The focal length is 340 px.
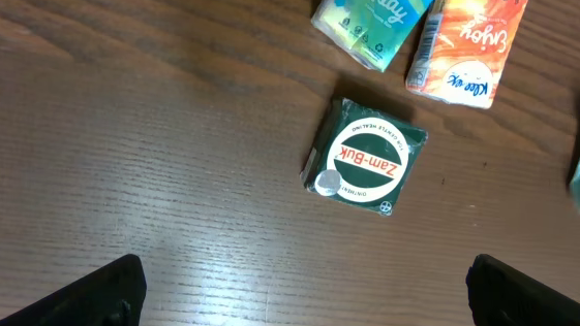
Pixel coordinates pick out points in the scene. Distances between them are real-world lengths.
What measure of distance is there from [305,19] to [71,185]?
0.566ft

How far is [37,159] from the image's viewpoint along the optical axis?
7.73 inches

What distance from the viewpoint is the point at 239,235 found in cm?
23.3

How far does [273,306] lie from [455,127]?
191 mm

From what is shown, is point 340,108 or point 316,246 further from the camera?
point 316,246

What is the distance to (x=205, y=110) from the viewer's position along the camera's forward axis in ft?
0.680

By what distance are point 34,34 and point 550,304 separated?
0.790 feet

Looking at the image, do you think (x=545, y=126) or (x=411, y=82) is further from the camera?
(x=545, y=126)

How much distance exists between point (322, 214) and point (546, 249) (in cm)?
22.1

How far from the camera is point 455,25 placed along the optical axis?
0.194m

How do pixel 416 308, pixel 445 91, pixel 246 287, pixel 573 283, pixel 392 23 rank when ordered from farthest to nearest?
pixel 573 283
pixel 416 308
pixel 246 287
pixel 445 91
pixel 392 23

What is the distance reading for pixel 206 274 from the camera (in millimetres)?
235

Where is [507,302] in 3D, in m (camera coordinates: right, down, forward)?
(0.049, 0.032, 0.074)

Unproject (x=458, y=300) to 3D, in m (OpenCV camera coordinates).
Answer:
(0.147, 0.121, 0.288)

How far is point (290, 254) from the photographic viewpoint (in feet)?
0.800

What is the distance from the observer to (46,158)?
0.647 ft

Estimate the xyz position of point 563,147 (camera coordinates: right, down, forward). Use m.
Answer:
(0.229, -0.013, 0.269)

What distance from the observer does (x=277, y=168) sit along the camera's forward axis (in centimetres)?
22.6

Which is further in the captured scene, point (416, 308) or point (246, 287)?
point (416, 308)

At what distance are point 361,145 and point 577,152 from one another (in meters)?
0.214

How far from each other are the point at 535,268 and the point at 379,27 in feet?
0.887

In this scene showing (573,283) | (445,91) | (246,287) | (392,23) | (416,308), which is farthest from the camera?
(573,283)

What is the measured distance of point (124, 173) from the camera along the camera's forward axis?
208 mm
